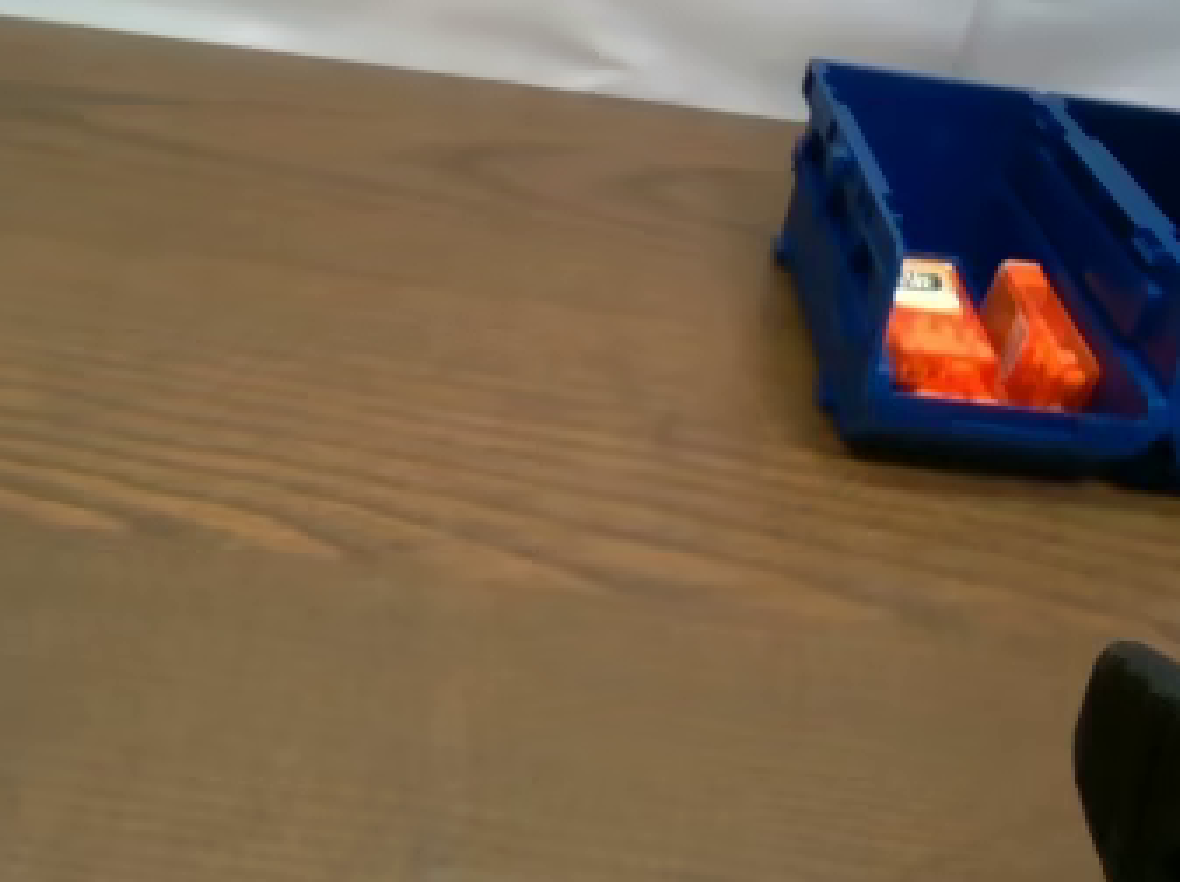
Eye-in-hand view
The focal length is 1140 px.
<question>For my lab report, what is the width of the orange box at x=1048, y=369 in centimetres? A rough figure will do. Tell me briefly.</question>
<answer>I'd estimate 3 cm.</answer>
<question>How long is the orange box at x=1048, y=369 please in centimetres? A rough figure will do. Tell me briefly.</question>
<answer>Probably 5 cm.</answer>
